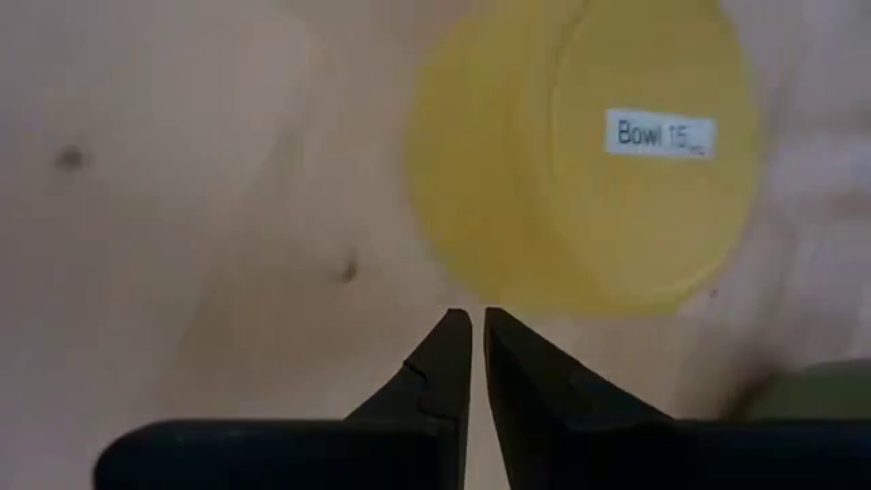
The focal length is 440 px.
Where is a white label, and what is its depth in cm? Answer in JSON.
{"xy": [643, 134], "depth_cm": 11.1}
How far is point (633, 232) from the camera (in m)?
0.112
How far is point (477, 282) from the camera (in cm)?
14.3
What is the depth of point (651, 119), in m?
0.111
